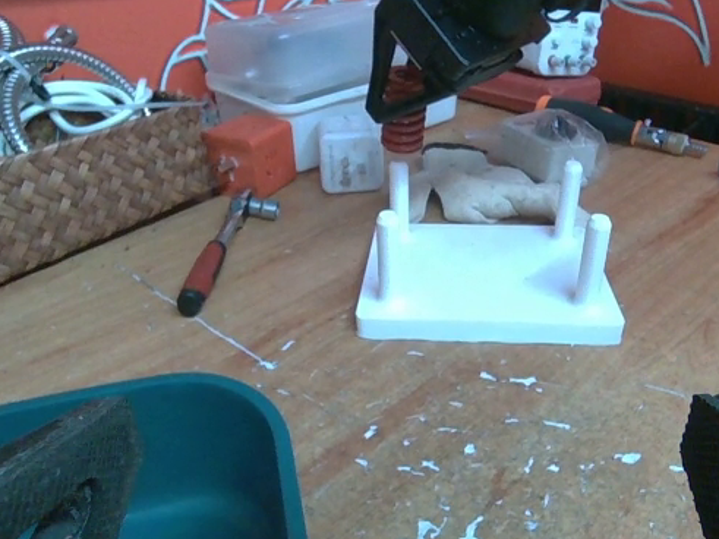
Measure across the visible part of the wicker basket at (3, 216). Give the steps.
Actual size ≈ 7.8 cm
Edges: (39, 151), (78, 249)
Size in the image = sqrt((78 - 39)^2 + (249 - 151)^2) = 105 px
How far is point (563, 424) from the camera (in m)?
0.287
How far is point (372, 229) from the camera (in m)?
0.469
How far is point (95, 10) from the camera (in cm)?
56.0
